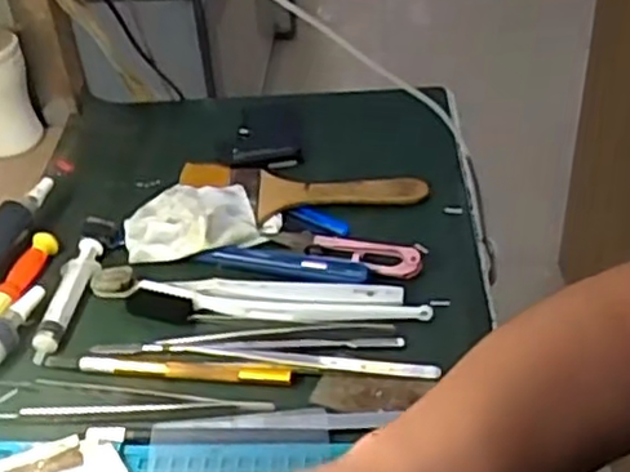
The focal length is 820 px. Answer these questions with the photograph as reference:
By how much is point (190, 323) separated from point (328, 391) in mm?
93

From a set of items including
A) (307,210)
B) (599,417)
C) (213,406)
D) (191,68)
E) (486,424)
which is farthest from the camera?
(191,68)

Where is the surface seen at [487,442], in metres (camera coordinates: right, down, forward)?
(0.063, 0.076, 0.300)

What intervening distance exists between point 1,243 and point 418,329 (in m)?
0.264

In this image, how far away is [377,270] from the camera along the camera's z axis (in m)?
0.480

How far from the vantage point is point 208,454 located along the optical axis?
391mm

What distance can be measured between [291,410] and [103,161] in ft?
0.937

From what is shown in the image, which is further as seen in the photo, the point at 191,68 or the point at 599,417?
the point at 191,68

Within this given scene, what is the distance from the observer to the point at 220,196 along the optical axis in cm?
53.2

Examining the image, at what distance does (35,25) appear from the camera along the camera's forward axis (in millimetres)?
598

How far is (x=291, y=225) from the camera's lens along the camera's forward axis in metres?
0.527

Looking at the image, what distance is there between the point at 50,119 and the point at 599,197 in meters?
0.663

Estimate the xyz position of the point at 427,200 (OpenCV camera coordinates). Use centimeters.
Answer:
(7.4, -2.3, 53.7)

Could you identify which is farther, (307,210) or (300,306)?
(307,210)

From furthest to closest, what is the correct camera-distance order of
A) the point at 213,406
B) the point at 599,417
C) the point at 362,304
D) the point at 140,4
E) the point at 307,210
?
the point at 140,4, the point at 307,210, the point at 362,304, the point at 213,406, the point at 599,417

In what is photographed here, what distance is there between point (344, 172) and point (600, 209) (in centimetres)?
53.8

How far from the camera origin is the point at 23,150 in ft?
2.114

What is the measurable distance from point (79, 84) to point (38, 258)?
0.642 ft

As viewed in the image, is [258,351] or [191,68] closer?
[258,351]

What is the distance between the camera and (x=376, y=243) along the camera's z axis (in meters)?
0.493

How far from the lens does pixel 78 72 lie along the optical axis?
644mm

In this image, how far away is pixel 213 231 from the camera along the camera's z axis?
19.51 inches

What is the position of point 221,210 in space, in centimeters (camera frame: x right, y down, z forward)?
(-6.0, -1.6, 52.2)
